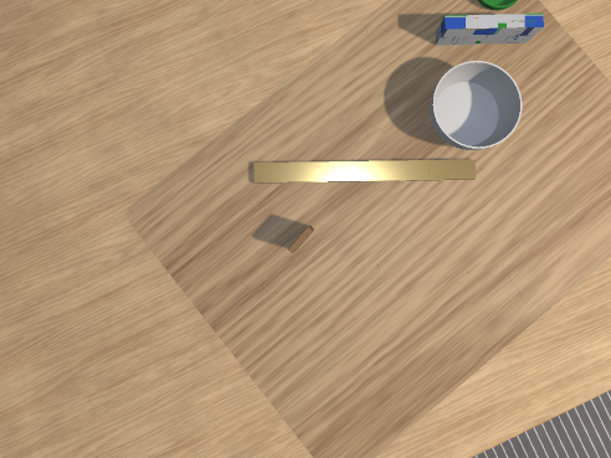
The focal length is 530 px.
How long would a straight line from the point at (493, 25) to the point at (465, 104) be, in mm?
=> 103
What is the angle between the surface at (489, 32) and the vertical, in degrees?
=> 2
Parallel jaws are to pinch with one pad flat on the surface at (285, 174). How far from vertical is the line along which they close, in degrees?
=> 0
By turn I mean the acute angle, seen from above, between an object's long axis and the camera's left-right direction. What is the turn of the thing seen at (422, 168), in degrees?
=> 1
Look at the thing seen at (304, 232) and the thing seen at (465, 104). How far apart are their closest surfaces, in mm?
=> 193
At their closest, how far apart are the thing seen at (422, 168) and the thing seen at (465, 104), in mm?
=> 14
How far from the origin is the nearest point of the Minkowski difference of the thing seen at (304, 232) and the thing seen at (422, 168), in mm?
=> 56
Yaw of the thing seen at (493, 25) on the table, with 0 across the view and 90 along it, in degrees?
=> 1
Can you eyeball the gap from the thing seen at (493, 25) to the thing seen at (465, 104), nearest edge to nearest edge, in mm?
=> 41
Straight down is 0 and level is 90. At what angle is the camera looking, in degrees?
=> 3
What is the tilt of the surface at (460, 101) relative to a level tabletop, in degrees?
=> 0
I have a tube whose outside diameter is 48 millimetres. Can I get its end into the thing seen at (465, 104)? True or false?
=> true
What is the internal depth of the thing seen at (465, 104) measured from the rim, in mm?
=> 56
